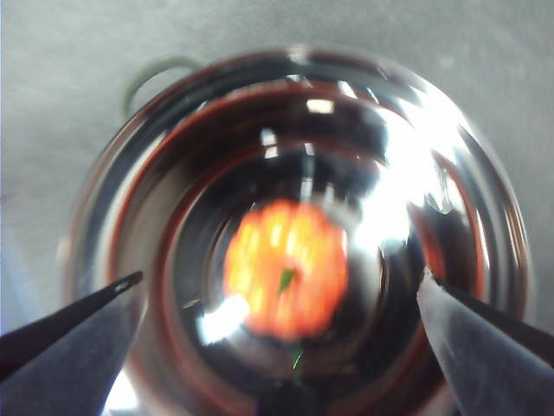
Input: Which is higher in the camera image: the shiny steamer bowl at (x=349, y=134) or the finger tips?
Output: the shiny steamer bowl at (x=349, y=134)
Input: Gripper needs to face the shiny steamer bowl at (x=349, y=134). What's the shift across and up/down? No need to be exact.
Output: 4 cm to the right, 2 cm up
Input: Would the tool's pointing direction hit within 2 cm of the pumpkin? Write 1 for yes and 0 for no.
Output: 0
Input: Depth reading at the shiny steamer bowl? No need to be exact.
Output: 26 cm
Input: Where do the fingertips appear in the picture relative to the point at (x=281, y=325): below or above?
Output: above
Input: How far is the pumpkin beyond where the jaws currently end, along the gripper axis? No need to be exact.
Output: 8 cm
